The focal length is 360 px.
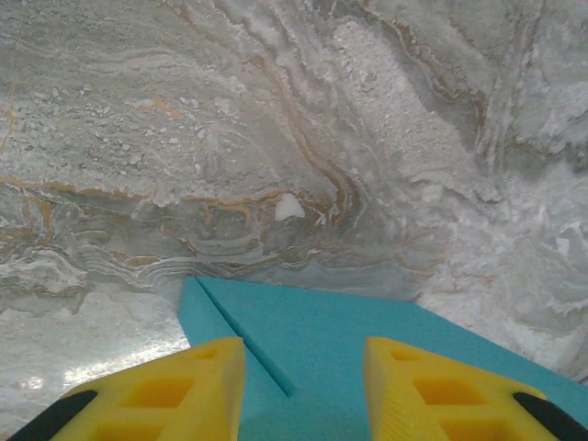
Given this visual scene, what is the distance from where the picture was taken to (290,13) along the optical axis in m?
0.22

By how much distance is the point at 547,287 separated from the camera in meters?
0.41

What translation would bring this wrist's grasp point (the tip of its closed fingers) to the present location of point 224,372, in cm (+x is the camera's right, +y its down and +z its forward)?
(-1.6, -0.4, -2.0)

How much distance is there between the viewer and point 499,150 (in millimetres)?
332

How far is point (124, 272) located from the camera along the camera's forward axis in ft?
0.65

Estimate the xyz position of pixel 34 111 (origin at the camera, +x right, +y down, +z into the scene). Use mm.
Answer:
(-124, -51, 167)

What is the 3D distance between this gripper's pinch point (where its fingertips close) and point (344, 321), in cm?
12.2

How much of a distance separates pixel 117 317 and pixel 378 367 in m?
0.17

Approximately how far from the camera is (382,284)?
11.43 inches

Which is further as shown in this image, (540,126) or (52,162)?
(540,126)

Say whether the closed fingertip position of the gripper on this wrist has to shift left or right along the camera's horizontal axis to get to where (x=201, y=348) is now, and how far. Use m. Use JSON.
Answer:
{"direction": "left", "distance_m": 0.023}

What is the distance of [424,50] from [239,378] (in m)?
0.27

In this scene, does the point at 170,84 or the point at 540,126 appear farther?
the point at 540,126

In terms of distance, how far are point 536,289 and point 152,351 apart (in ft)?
1.33

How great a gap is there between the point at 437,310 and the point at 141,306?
0.824 ft

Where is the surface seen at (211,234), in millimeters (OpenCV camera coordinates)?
(-52, 8, 217)

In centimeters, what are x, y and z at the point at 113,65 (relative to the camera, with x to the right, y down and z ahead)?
(-9.3, -7.8, 17.9)

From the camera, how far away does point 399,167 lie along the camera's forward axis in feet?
0.91

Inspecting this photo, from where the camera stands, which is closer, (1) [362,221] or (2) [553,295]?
(1) [362,221]

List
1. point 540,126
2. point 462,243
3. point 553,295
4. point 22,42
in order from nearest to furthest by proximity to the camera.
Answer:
point 22,42, point 462,243, point 540,126, point 553,295

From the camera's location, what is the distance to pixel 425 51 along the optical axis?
0.27 metres

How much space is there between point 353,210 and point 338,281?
0.05m

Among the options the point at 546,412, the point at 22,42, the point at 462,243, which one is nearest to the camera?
the point at 546,412

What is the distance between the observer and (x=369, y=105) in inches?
10.08

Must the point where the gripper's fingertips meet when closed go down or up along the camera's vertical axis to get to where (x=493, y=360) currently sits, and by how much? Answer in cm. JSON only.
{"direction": "down", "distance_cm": 4.6}

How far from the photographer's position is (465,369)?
0.07m

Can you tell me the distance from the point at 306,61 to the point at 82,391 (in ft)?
0.70
